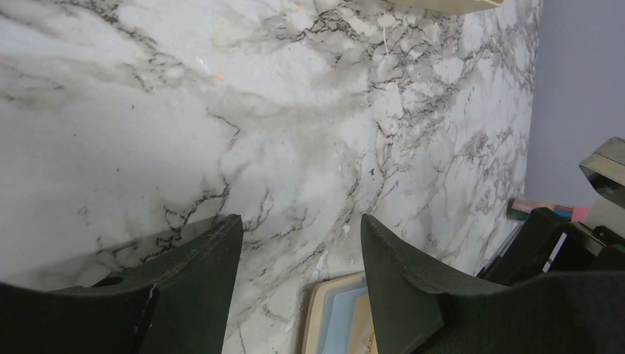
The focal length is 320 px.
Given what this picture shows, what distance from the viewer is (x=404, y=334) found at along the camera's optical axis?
78 millimetres

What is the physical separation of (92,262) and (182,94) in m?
0.070

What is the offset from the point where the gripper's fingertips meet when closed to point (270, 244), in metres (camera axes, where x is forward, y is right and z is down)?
(0.022, -0.017, 0.015)

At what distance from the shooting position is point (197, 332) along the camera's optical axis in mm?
91

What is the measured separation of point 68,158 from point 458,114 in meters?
0.349

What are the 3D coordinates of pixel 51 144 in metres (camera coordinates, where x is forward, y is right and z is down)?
(0.099, -0.083, -0.011)

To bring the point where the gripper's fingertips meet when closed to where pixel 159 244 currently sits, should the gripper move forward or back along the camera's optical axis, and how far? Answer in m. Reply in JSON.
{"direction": "back", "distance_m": 0.022}

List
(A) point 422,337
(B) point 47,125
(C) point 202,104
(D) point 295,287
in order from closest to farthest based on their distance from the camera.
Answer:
(A) point 422,337 < (B) point 47,125 < (C) point 202,104 < (D) point 295,287

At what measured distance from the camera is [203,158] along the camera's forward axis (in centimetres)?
13.7

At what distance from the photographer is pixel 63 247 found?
104 mm

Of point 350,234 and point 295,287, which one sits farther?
point 350,234

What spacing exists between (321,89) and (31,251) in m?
0.148

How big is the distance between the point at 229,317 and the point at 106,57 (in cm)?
12.4

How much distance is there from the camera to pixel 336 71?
0.193 m

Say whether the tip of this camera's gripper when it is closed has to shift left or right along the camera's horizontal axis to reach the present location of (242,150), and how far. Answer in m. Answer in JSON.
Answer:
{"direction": "left", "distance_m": 0.027}

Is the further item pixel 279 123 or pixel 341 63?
pixel 341 63

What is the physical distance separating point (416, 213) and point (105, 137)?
0.844ft

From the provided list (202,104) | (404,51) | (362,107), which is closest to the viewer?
(202,104)

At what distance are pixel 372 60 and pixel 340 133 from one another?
6.0 cm

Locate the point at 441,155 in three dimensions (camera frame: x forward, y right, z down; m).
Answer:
(0.329, 0.130, -0.026)

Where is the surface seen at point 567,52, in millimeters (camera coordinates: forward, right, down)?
(608, 486, -246)

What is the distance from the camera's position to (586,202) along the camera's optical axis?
0.637 meters

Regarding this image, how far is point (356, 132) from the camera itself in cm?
21.5

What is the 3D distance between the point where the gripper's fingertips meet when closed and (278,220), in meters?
0.028

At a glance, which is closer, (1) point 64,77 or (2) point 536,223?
(1) point 64,77

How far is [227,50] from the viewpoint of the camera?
0.139m

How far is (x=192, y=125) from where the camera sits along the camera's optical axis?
13.2 centimetres
